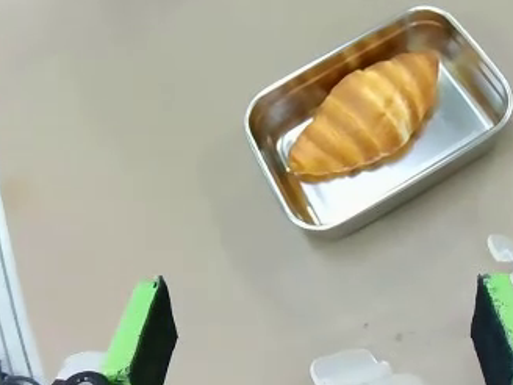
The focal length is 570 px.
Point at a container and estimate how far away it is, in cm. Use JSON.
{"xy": [473, 111], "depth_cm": 44.3}
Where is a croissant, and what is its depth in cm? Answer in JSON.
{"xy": [371, 115], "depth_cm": 42.0}
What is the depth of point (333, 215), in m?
0.436
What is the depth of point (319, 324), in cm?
40.1
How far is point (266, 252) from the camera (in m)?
0.439
